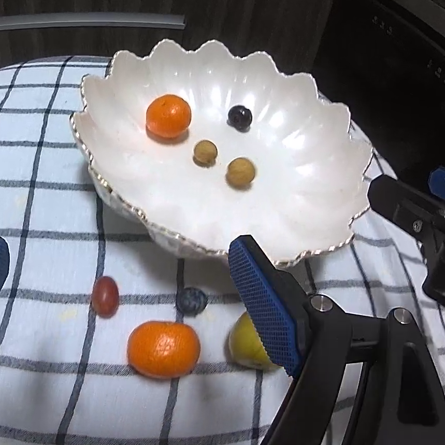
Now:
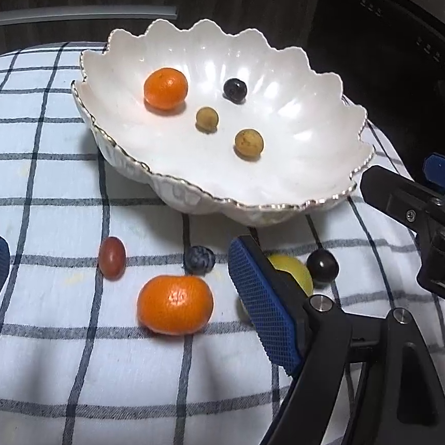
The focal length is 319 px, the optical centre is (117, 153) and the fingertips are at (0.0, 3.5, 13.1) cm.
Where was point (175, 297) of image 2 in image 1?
[162, 346]
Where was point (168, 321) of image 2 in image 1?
[155, 367]
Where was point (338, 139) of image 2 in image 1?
[341, 175]
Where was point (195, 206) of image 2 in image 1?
[188, 255]
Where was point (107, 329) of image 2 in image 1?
[97, 365]
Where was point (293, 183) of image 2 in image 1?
[293, 221]
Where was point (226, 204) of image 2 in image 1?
[220, 256]
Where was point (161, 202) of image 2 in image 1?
[156, 244]
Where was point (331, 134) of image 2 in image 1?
[335, 170]
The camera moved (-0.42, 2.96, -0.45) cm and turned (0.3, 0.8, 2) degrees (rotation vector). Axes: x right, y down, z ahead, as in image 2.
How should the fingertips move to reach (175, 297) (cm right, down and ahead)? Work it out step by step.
Same point in image 1: (162, 346)
Lens distortion: too large to triangulate
Depth ≈ 15.8 cm
Right of the camera ≈ 3.1 cm
Down from the camera ≈ 7.8 cm
From the fingertips = (right, down, depth) - fingertips = (3.1, 7.8, 15.8) - (0.0, 3.5, 13.1) = (3.1, 4.3, 2.7) cm
Between the fingers? no
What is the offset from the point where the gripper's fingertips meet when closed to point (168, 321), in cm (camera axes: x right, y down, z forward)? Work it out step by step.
Same point in image 1: (155, 367)
Lens distortion: too large to triangulate
Depth ≈ 15.4 cm
Right of the camera ≈ 2.7 cm
Down from the camera ≈ 9.1 cm
From the fingertips = (right, down, depth) - fingertips = (2.7, 9.1, 15.4) - (0.0, 3.5, 13.1) = (2.7, 5.6, 2.3) cm
Between the fingers? no
